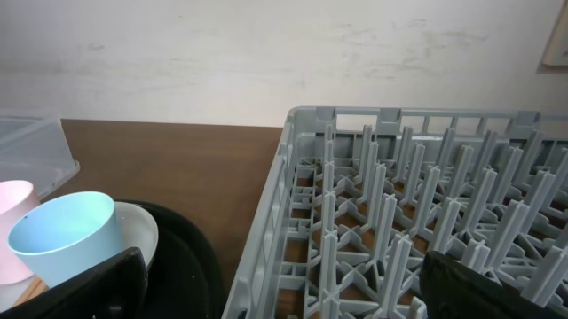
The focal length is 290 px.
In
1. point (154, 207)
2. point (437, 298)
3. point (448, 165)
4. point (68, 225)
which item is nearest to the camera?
point (437, 298)

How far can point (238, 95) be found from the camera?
2.050 feet

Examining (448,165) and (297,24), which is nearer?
(448,165)

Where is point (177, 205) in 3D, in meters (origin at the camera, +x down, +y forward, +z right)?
(0.066, 0.409, -0.149)

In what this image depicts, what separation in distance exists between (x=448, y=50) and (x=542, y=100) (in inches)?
8.09

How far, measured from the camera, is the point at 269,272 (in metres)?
0.23

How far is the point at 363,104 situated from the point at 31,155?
1.855 ft

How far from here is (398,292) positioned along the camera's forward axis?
9.18 inches

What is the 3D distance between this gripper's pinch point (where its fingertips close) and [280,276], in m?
0.20

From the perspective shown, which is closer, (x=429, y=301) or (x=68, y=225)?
(x=429, y=301)

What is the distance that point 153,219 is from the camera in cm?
35.0

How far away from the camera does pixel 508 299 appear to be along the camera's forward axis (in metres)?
0.06

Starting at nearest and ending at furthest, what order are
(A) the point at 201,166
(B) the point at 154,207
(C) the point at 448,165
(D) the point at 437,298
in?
(D) the point at 437,298
(B) the point at 154,207
(C) the point at 448,165
(A) the point at 201,166

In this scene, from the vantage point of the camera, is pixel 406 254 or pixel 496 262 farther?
pixel 496 262

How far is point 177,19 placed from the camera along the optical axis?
22.32 inches

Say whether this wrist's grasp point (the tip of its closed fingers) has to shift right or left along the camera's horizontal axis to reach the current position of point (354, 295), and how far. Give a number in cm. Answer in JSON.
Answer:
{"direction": "right", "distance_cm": 6.8}

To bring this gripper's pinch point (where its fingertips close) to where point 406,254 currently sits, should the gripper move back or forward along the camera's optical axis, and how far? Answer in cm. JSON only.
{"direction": "forward", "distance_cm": 11.8}

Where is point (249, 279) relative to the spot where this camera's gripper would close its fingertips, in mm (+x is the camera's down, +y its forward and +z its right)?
(40, 83, -19)

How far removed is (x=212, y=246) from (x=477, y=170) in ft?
1.21

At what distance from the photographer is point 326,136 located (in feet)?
1.46

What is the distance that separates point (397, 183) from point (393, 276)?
0.22 metres

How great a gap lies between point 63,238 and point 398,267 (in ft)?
0.97

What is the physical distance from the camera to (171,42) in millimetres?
591

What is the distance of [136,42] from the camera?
1.977 ft

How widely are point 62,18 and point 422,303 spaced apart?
80.1 cm

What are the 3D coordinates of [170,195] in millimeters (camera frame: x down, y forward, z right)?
(55, 432, -166)

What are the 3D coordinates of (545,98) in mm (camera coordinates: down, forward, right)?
(-111, 530, 491)
